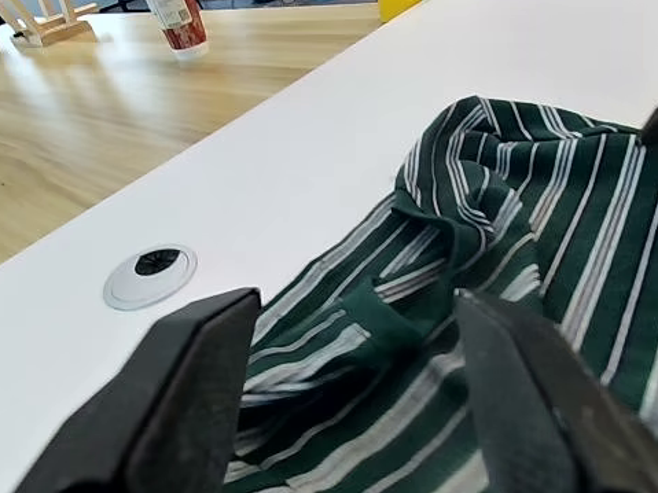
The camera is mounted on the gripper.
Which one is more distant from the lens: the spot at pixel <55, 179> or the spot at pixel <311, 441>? spot at pixel <55, 179>
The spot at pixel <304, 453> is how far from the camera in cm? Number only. 17.4
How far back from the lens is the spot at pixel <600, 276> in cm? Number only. 20.2
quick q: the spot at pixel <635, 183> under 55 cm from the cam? yes
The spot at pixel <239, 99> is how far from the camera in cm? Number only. 52.2
